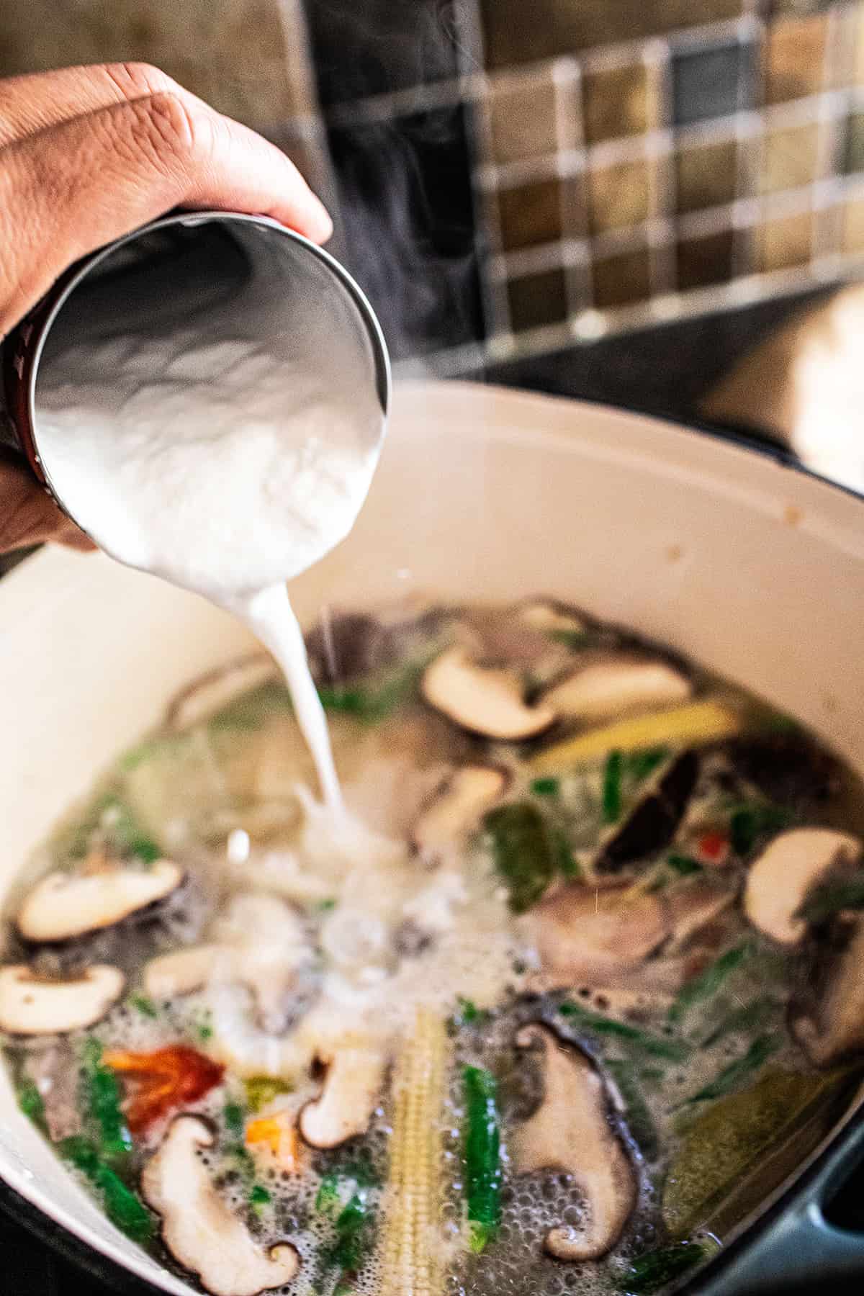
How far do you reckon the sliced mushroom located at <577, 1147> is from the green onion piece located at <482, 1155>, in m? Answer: About 0.022 m, straight-line.
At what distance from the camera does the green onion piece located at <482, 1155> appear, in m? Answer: The camera is 0.413 m from the green onion piece located at <482, 1155>.
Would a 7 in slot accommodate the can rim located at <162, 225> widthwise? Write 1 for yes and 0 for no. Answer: 1
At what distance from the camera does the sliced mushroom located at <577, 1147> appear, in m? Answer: Close to 0.410 m.
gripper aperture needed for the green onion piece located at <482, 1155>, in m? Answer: Looks like 0.009 m.
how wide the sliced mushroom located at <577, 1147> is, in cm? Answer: About 2.4 cm, judging by the image.
